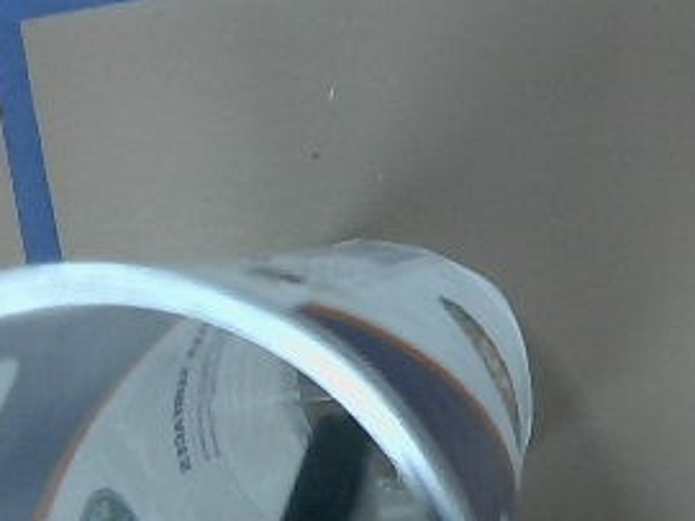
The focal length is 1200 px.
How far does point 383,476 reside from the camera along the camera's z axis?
6.01 inches

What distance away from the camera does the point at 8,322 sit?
0.180 meters

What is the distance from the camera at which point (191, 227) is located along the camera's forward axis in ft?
1.096

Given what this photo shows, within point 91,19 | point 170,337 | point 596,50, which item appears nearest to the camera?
point 170,337

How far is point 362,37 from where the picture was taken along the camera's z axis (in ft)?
1.066

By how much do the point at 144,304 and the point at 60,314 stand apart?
36 millimetres

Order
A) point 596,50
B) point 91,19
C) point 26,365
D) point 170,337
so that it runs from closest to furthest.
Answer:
point 26,365 < point 170,337 < point 596,50 < point 91,19

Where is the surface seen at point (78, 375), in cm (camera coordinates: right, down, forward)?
(-4.3, 1.9, 20.5)

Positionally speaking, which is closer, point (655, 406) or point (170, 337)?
point (170, 337)

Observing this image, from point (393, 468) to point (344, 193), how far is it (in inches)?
7.11

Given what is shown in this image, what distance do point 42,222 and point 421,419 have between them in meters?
0.214

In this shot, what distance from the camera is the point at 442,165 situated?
32.3 centimetres

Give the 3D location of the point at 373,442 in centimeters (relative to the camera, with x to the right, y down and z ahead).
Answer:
(0.3, 2.2, 14.6)

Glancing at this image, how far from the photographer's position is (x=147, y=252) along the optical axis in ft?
1.104

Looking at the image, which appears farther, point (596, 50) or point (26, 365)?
point (596, 50)

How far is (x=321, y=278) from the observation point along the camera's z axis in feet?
0.645

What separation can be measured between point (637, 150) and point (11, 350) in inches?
7.28

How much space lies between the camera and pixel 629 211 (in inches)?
12.43

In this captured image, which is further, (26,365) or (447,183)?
(447,183)

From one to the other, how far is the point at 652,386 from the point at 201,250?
127 millimetres

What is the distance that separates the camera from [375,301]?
0.634ft

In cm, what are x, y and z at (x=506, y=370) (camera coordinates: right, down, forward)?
(3.6, 2.5, 27.3)

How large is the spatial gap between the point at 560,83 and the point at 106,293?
7.35 inches
